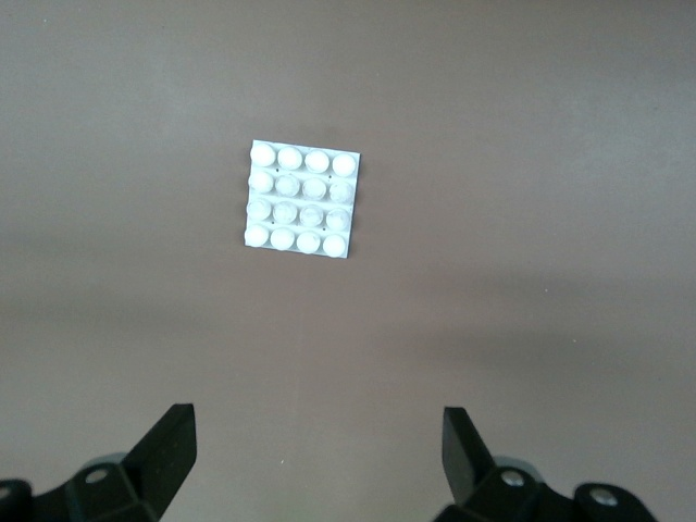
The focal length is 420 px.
What's the camera depth reading for pixel (182, 102)? Use centimeters.
Answer: 49.6
What's the camera depth reading for pixel (607, 405)? Use centimeters.
Answer: 55.4
How far does the camera sit from pixel (203, 252)? Use centimeters.
Answer: 53.4
Pixel (260, 287) — depth? Use centimeters.
Answer: 54.0
What's the spatial distance between pixel (196, 71) and pixel (99, 220)? Use centimeters.
Answer: 22.3
Along the viewing direction, how far away is pixel (667, 97)? Use centimeters.
Answer: 47.5
